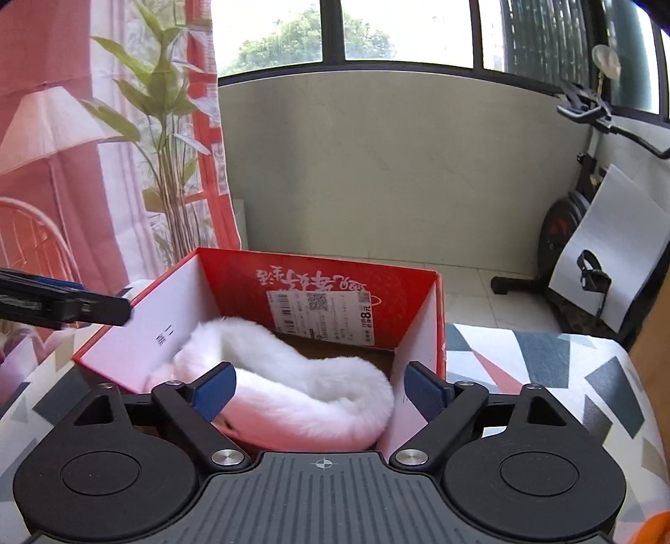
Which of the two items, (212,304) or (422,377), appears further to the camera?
(212,304)

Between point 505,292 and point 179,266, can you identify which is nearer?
point 179,266

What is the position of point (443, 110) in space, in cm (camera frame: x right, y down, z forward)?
(56.1, -83.3, 117.7)

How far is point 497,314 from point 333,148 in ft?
3.574

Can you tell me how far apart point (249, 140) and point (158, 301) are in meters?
1.416

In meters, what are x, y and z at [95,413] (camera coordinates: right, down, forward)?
(-0.064, 0.035, 0.067)

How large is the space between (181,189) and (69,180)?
0.987ft

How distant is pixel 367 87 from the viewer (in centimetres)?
120.4

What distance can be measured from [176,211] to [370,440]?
65.4 centimetres

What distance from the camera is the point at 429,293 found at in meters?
0.318

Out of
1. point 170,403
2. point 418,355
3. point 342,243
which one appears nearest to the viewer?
point 170,403

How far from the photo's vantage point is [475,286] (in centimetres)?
140.2

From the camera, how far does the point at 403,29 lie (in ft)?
3.611

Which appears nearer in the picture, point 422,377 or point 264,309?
point 422,377

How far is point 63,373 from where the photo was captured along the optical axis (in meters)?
0.357

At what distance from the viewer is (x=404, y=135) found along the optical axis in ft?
4.248

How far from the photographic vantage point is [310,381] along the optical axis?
286 millimetres

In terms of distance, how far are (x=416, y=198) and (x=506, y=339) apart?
46.96 inches

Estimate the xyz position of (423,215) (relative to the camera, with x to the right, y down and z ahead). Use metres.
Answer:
(0.516, -0.387, 1.487)

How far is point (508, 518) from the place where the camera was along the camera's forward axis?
36 mm

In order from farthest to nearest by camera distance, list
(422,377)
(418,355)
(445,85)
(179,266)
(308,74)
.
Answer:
(308,74) → (445,85) → (179,266) → (418,355) → (422,377)

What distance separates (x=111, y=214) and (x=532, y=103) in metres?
1.662

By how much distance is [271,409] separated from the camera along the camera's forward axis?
0.244m
